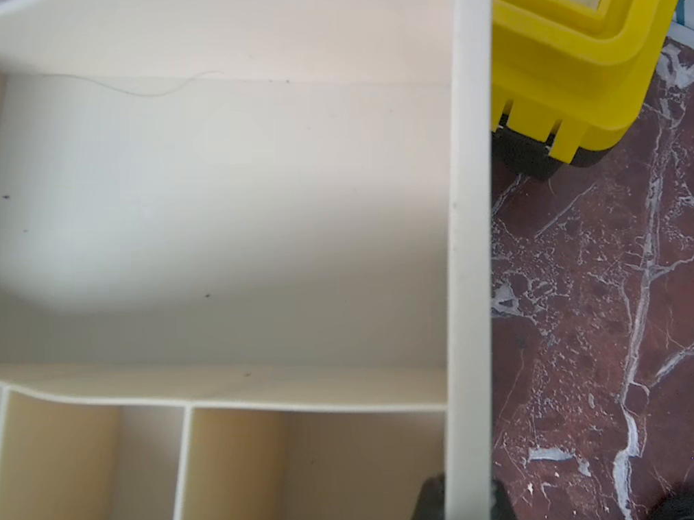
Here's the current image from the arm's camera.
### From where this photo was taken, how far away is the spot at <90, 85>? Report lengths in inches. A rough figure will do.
Approximately 7 in

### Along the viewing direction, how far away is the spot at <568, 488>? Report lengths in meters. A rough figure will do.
Approximately 0.33 m

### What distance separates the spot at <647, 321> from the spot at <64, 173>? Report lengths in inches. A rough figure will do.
Approximately 14 in

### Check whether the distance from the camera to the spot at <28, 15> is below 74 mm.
No

